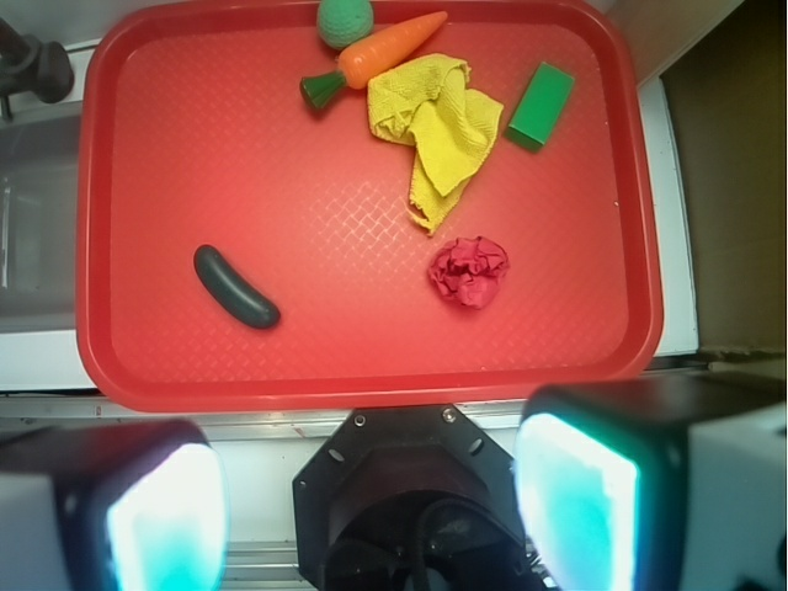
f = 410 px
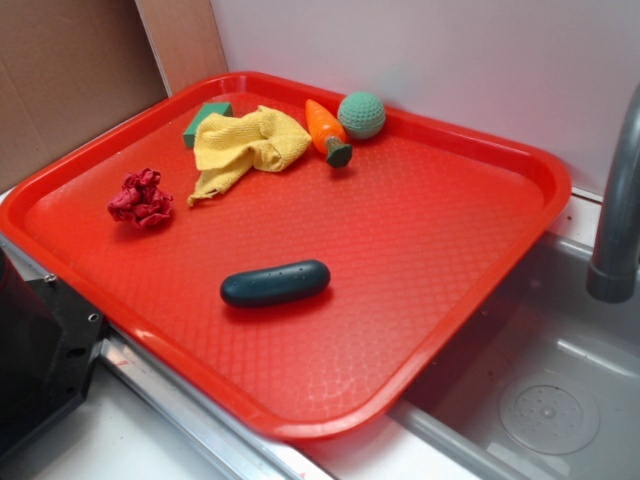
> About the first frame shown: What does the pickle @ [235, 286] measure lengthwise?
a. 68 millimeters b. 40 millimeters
a
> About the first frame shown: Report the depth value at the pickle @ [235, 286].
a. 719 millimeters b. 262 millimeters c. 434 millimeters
b
